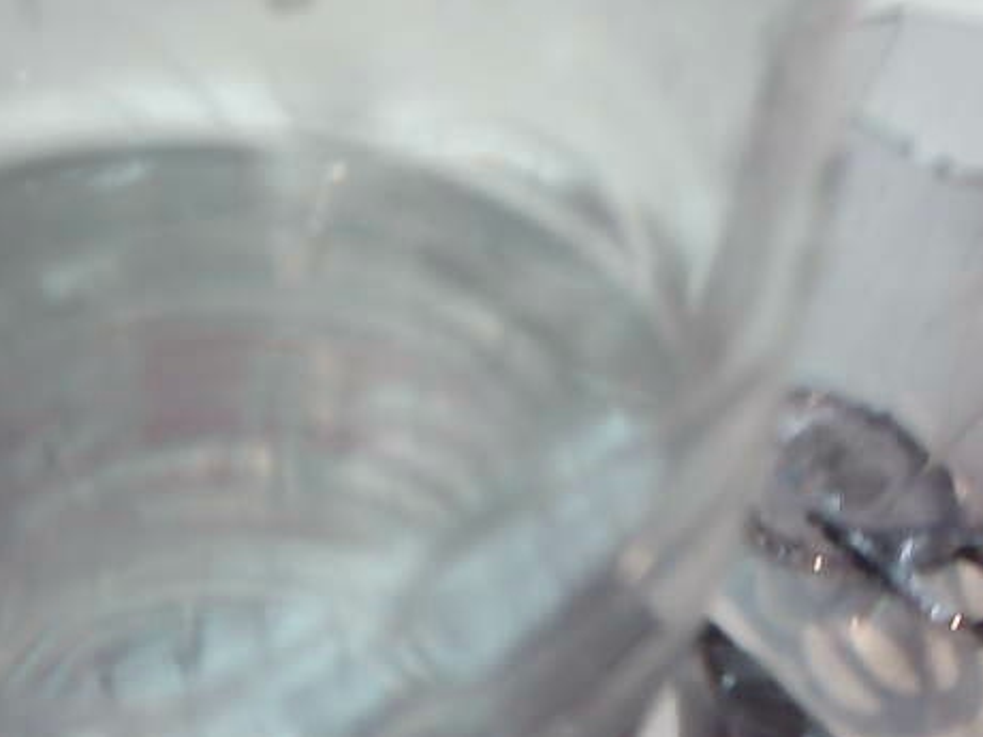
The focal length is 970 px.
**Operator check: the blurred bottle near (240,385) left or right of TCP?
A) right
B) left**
B) left

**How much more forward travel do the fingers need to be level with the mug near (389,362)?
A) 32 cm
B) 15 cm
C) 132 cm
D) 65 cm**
B) 15 cm

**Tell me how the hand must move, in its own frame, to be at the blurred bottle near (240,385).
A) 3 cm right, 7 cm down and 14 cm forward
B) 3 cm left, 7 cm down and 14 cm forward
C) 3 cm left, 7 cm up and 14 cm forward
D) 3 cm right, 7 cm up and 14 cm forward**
B) 3 cm left, 7 cm down and 14 cm forward

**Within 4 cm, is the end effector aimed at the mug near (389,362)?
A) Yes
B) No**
B) No

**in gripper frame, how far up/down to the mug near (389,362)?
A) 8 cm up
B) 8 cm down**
B) 8 cm down

